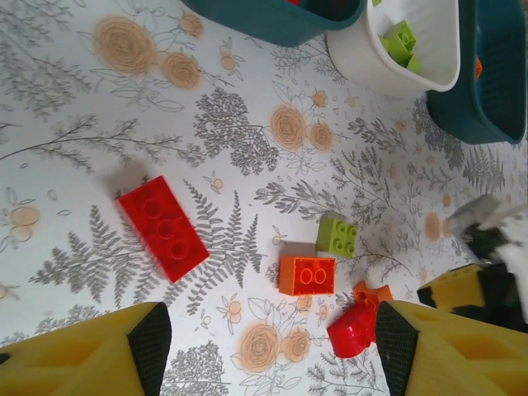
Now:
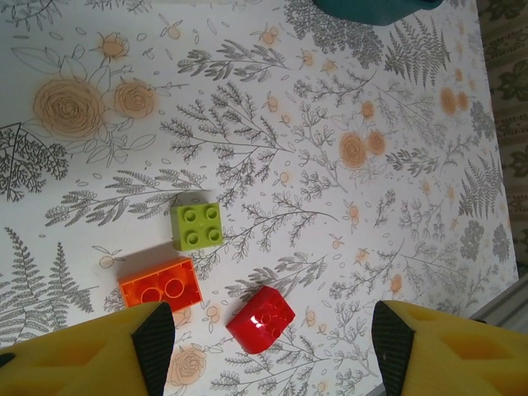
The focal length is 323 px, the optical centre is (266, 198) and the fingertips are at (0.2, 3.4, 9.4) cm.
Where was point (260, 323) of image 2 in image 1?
[354, 333]
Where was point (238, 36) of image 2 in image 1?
[383, 118]
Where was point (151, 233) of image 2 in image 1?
[305, 232]
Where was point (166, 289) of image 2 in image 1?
[315, 275]
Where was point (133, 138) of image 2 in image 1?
[314, 161]
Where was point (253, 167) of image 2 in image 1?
[372, 212]
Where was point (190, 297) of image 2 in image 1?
[327, 287]
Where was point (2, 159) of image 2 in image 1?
[247, 145]
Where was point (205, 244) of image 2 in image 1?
[342, 253]
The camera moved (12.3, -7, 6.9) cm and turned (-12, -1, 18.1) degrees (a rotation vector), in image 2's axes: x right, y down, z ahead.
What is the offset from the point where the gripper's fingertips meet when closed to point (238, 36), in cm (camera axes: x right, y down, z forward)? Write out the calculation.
Match in image 1: (383, 118)
Lens distortion: small
Corrected for the turn = (383, 118) rotated by (12, 1, -18.1) degrees = (355, 3)
Parallax in x = 355 - 238 = 117 px
Pixels from centre = 355 - 266 = 89 px
Depth = (focal length × move right - pixels from centre × move ahead) / parallax = (323 × 12.3 - 89 × 6.9) / 117 = (3972.9 - 614.1) / 117 = 3358.8 / 117 = 28.7 cm
Right of the camera ≈ -2.6 cm
Down from the camera ≈ -14.5 cm
Offset = (right, down, depth) - fingertips = (-2.6, -14.5, 28.7) - (0.2, 3.4, 9.4) = (-2.8, -17.9, 19.3) cm
Is that point where the fingertips would close? no
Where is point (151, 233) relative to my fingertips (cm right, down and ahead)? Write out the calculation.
Match in image 1: (305, 232)
Lens distortion: small
Corrected for the turn = (305, 232) rotated by (12, 1, -18.1) degrees = (309, 150)
Parallax in x = 309 - 151 = 158 px
Pixels from centre = 309 - 266 = 43 px
Depth = (focal length × move right - pixels from centre × move ahead) / parallax = (323 × 12.3 - 43 × 6.9) / 158 = (3972.9 - 296.7) / 158 = 3676.2 / 158 = 23.3 cm
Right of the camera ≈ -8.4 cm
Down from the camera ≈ 2.6 cm
Offset = (right, down, depth) - fingertips = (-8.4, 2.6, 23.3) - (0.2, 3.4, 9.4) = (-8.6, -0.8, 13.9) cm
Is that point where the fingertips would close? no
